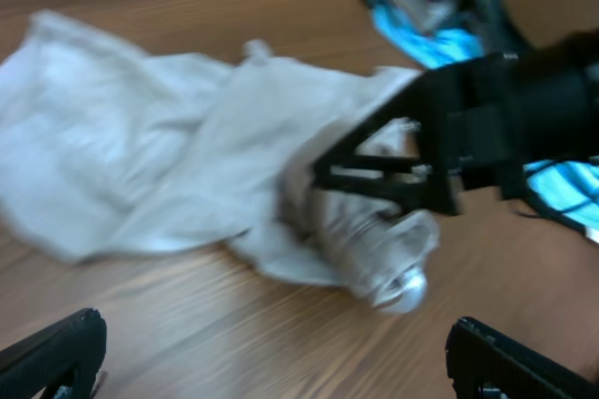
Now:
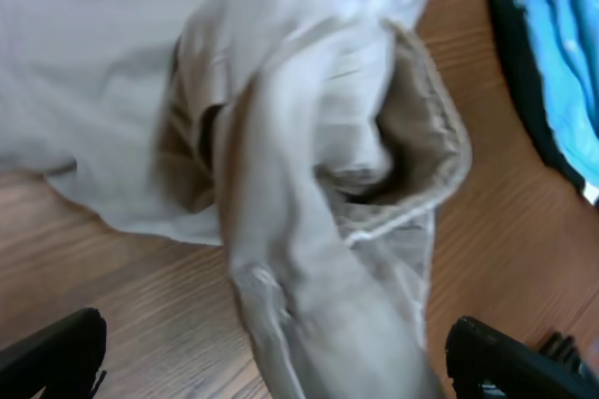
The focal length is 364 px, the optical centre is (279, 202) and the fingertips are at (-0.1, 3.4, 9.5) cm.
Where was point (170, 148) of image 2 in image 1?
[282, 222]
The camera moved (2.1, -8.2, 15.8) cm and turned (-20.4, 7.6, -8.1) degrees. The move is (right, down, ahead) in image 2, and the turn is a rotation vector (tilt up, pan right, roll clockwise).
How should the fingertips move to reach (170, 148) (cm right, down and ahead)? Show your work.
Same point in image 1: (282, 222)
Lens distortion: small
With the camera's turn undone = (282, 222) rotated by (20.4, -7.6, 8.1) degrees = (239, 85)
Parallax in x = 239 - 170 = 69 px
Pixels from centre = 239 - 279 = -40 px
Depth = (focal length * move right - pixels from centre * move ahead) / parallax = (364 * 2.1 - (-40) * 15.8) / 69 = (764.4 - (-632)) / 69 = 1396.4 / 69 = 20.2 cm
Right of the camera = (x - centre x) * depth / focal length = (170 - 279) * 20.2 / 364 = -6.0 cm
Down from the camera = (y - centre y) * depth / focal length = (148 - 202) * 20.2 / 364 = -3.0 cm
From the fingertips = (right, down, depth) - fingertips = (-6.0, -3.0, 20.2) - (-0.1, 3.4, 9.5) = (-5.9, -6.4, 10.7) cm
Between the fingers? no
